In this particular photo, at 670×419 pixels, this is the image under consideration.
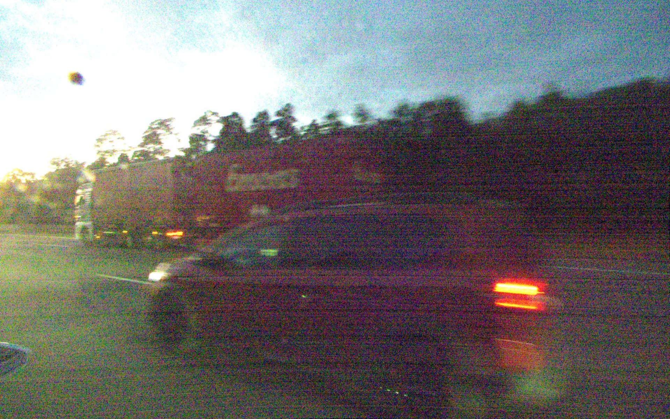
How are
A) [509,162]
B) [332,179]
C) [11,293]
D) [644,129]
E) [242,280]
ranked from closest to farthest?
[242,280]
[11,293]
[332,179]
[644,129]
[509,162]

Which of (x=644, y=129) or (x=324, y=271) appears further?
(x=644, y=129)

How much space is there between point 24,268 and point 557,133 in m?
37.0

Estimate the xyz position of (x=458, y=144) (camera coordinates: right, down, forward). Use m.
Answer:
(12.33, -6.84, 34.28)

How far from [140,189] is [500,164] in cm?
3004

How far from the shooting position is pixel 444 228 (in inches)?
96.6

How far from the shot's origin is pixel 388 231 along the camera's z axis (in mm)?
2681

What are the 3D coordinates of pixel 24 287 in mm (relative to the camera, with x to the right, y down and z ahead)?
(-6779, 1502, 7462)

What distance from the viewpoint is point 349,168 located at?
1027cm

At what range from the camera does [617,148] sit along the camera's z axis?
3305 cm

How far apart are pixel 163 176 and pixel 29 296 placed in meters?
9.41

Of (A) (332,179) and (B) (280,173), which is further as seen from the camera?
(B) (280,173)

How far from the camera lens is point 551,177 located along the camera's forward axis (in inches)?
1267

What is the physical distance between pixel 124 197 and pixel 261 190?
9.34 metres

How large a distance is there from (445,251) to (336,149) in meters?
8.37

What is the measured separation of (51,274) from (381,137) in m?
9.90

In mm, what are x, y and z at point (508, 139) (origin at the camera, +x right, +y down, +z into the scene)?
(22050, -9343, 43519)

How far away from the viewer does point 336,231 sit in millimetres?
2934

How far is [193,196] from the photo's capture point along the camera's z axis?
1444 centimetres

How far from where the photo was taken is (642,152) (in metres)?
32.5

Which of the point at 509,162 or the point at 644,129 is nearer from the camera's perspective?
the point at 644,129

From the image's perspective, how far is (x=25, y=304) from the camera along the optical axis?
5.96m

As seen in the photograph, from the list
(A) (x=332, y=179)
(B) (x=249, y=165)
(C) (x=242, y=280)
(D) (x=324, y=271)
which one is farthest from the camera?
(B) (x=249, y=165)
